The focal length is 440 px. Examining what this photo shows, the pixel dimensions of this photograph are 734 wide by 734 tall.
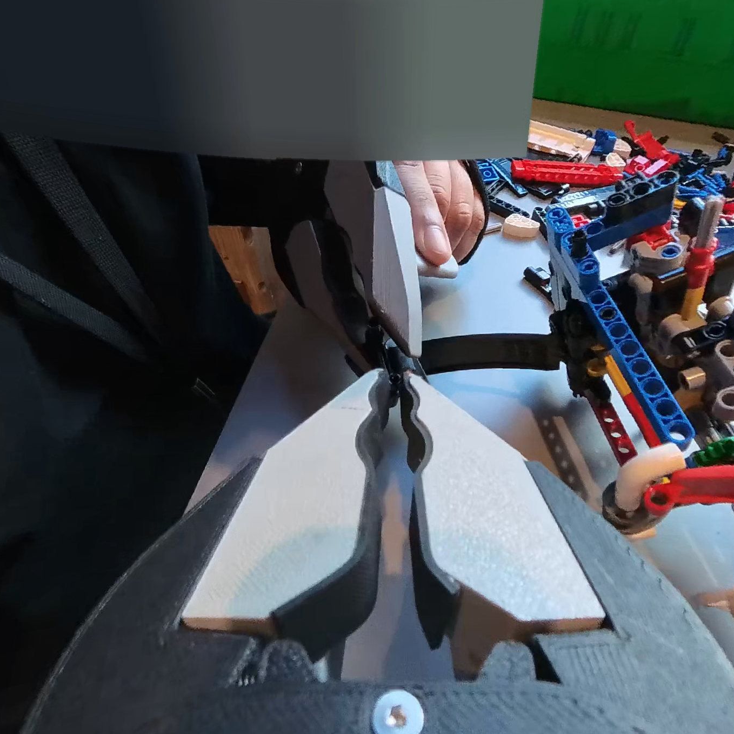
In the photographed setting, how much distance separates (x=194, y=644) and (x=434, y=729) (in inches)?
1.37

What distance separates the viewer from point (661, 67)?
43.4 centimetres

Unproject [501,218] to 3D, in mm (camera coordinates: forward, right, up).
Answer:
(350, 107, 113)

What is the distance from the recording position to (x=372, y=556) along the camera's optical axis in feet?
0.254

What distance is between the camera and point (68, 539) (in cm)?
19.5

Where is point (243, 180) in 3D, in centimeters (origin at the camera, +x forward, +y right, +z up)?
(28.9, -7.4, 11.1)

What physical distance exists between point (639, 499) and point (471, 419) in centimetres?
6.4

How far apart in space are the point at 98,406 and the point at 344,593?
19.1 cm

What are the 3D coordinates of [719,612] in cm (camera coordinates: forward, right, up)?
(15.4, 14.2, -9.8)

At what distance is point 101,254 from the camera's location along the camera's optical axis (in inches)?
8.16

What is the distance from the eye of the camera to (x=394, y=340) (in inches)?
6.13

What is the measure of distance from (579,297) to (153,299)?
20.0 cm

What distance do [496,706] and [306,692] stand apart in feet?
0.074

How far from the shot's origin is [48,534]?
0.618ft

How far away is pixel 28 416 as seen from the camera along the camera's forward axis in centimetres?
18.4

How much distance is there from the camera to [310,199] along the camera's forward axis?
0.206 meters

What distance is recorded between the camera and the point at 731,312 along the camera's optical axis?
0.436 ft
